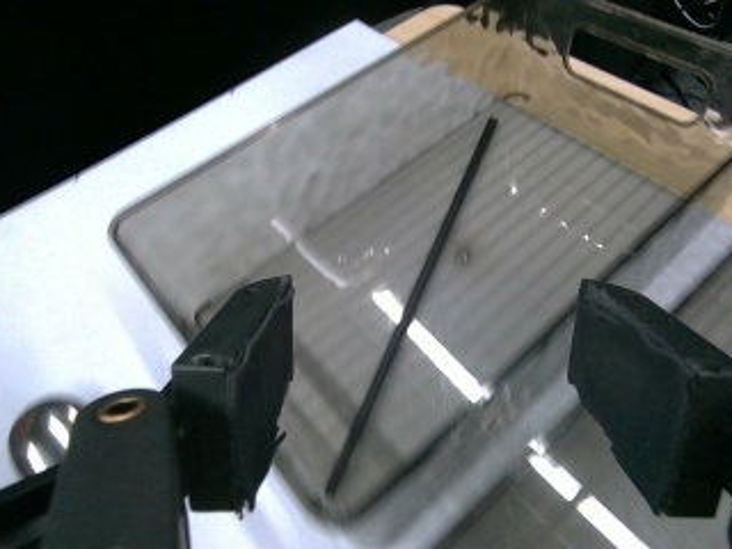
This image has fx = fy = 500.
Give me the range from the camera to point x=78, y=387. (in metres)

The depth is 0.250 m.

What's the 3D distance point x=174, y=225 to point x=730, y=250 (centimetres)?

Just about 26.7 cm.

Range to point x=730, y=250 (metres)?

Depth: 0.238 m.

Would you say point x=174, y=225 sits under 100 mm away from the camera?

no

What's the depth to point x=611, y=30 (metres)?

I'd estimate 0.255 m.

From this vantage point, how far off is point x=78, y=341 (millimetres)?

It's roughly 266 mm from the lens.

